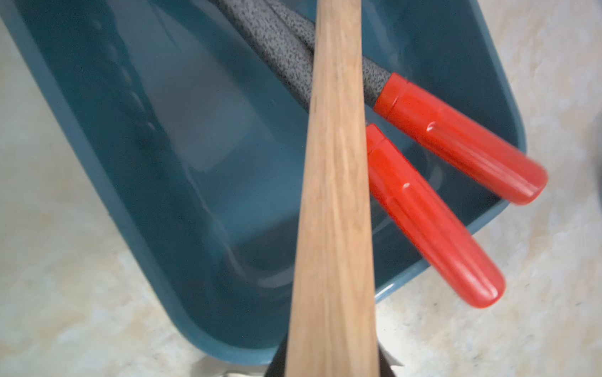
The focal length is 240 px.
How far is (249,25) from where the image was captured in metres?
0.142

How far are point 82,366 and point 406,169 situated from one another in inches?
9.49

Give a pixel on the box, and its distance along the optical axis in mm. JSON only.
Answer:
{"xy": [93, 165], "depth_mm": 118}

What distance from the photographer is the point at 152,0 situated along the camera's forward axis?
0.193 meters

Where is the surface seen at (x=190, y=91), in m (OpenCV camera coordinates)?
(-0.082, -0.068, 0.191)

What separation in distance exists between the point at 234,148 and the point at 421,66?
17.4 cm

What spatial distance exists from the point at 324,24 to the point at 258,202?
12.0 cm

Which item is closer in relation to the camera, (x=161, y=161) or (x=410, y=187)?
(x=410, y=187)

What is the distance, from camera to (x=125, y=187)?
0.131 metres

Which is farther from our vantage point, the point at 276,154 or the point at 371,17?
the point at 371,17

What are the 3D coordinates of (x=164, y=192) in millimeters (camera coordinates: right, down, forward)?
(-92, 3, 171)

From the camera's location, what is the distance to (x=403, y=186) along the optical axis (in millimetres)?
128

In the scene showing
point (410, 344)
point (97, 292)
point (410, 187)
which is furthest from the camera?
point (410, 344)

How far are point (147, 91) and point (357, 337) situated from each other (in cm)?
20.6

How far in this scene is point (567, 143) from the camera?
10.06 inches

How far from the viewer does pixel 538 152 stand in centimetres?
24.7

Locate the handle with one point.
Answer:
(335, 196)

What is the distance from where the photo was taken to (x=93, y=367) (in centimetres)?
16.8

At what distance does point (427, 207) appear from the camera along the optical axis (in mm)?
125
